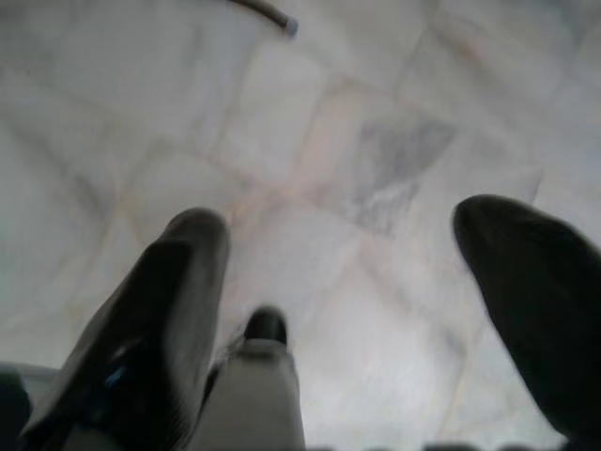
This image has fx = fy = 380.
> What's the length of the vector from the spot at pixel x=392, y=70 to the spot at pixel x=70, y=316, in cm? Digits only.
71.6
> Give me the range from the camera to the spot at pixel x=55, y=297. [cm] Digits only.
63.4
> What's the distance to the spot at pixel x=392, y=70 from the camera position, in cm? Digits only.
71.0
